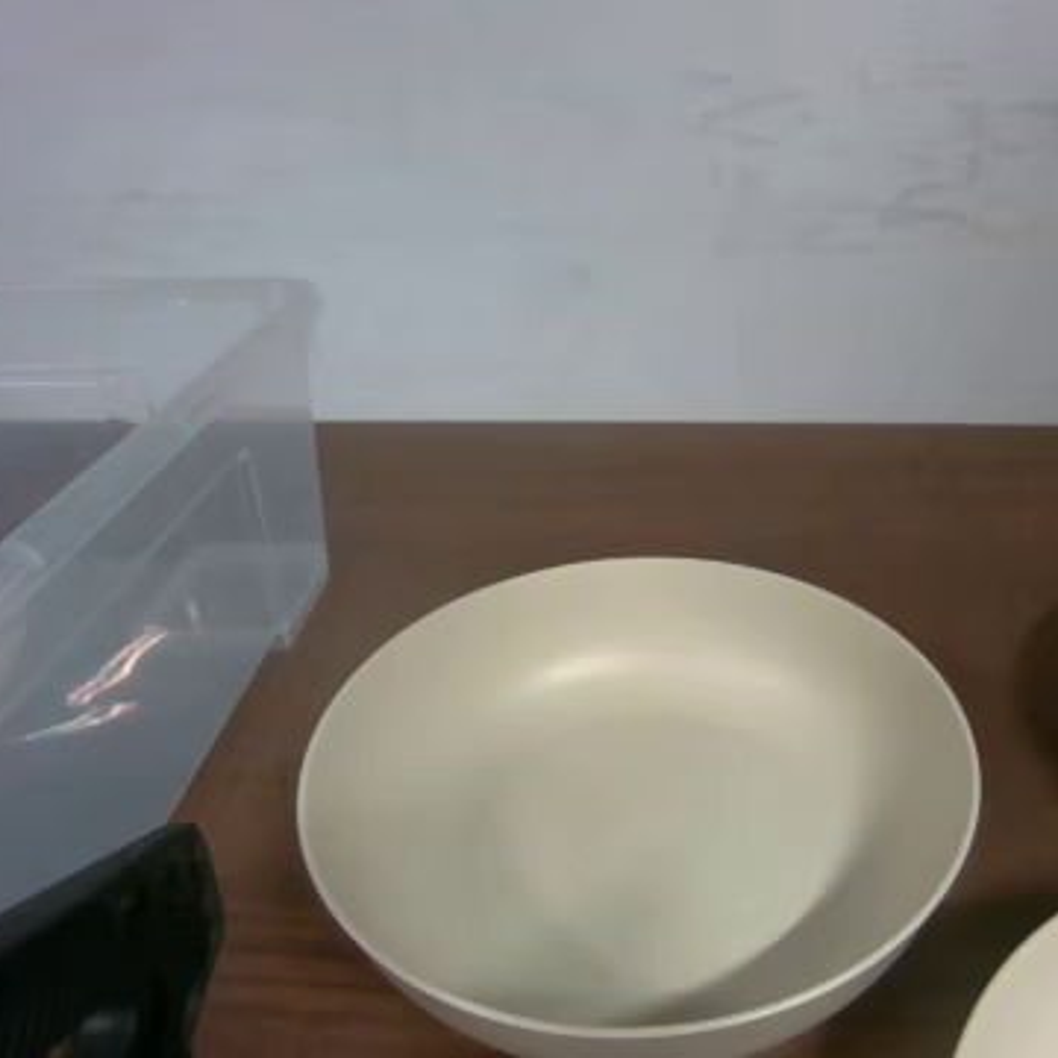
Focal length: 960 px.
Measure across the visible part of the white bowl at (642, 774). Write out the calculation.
Actual size: about 19.6 cm
Opposite edges: (298, 808), (977, 808)
Apparent size = 977 - 298 = 679 px
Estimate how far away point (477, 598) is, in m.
0.362
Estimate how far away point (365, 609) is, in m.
0.442
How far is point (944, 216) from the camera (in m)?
0.560
